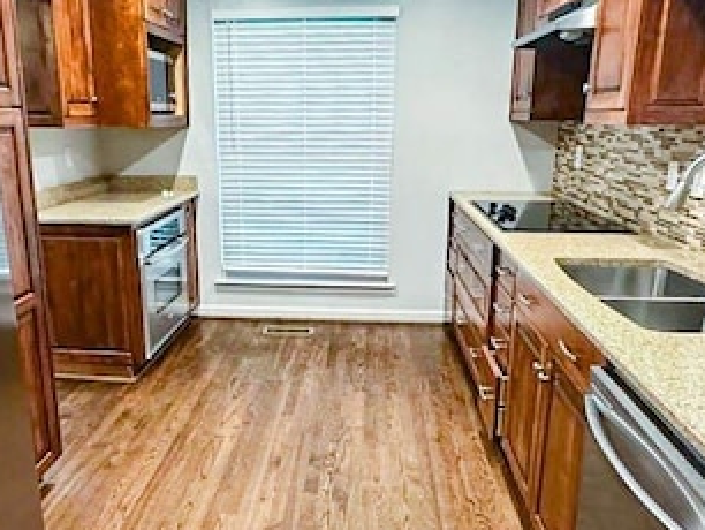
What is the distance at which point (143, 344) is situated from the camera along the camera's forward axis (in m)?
3.40

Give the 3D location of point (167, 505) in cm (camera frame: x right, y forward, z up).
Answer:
(-72, 231, -93)

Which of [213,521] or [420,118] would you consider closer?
[213,521]

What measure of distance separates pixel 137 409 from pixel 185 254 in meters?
1.37

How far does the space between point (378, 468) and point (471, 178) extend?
2.34 m

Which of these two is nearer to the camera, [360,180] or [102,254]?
[102,254]

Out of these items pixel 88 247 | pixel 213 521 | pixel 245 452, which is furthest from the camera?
pixel 88 247

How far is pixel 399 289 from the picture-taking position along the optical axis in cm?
450

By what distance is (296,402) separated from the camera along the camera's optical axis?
3226 millimetres

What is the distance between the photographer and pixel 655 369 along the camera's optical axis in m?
1.34

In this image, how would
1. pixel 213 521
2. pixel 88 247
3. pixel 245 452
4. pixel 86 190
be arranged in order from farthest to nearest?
pixel 86 190, pixel 88 247, pixel 245 452, pixel 213 521

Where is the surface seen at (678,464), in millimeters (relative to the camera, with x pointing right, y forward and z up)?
(565, 1126, -350)

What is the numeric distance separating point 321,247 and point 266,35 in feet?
4.87

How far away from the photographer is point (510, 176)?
4332 millimetres

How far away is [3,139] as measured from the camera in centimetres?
195

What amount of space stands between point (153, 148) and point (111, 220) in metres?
1.27

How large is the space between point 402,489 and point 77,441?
1.50 m

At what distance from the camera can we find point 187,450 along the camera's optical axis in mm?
2715

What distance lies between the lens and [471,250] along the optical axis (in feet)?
11.2

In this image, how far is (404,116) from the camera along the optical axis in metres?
4.23

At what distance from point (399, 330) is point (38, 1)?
2.94m

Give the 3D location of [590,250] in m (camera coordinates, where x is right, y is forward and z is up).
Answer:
(0.89, 2.43, 0.06)

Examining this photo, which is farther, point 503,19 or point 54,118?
point 503,19
